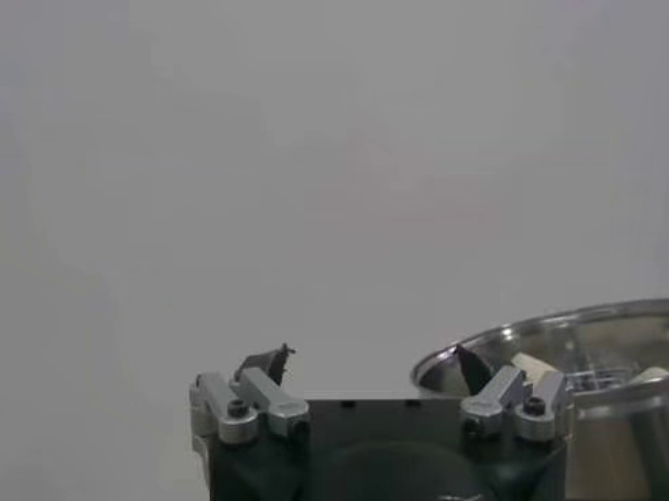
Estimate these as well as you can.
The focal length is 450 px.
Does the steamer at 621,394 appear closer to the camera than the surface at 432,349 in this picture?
Yes

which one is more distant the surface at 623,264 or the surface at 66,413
surface at 623,264

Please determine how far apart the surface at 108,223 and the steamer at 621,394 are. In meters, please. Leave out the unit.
0.649

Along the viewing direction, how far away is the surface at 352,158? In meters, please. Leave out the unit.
0.703

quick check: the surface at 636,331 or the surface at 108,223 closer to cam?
surface at 636,331

